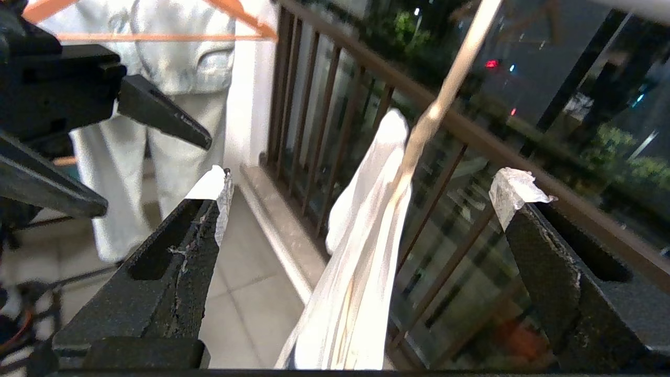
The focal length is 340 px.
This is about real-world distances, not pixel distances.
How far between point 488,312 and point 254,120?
129.3cm

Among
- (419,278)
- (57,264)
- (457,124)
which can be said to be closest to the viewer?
(457,124)

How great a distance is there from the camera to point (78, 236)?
153.0 centimetres

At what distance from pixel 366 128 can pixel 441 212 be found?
316mm

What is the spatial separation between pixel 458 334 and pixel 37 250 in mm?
1688

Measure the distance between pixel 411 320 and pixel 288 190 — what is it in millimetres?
770

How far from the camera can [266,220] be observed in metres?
1.486

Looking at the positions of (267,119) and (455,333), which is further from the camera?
(267,119)

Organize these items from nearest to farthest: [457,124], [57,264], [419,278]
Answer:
[457,124], [419,278], [57,264]

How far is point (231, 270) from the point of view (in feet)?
5.082

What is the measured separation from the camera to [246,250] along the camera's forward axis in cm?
165.5

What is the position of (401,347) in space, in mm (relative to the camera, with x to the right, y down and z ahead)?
(207, 490, 1058)

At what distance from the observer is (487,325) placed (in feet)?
2.589

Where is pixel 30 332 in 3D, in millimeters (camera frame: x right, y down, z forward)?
(-454, 212, 510)

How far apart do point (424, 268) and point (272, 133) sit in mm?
999

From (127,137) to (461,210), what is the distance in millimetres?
849

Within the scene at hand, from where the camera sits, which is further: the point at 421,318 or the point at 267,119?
the point at 267,119

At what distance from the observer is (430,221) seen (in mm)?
863

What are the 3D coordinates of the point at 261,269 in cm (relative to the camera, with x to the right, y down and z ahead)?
(-33.6, 36.6, 157.3)

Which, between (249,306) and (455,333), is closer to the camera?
(455,333)

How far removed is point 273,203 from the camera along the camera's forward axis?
1461 millimetres

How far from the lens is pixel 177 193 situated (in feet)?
3.580

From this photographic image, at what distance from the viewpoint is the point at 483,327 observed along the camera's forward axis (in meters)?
0.797
